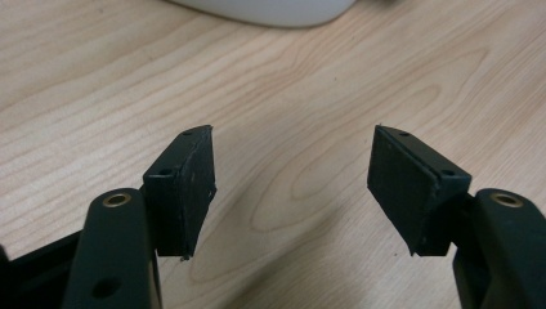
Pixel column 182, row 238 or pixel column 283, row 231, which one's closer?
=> pixel column 182, row 238
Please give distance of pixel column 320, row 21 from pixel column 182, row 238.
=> 14.1 cm
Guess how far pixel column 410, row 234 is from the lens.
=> 8.1 cm
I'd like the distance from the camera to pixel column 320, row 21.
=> 16.1 cm
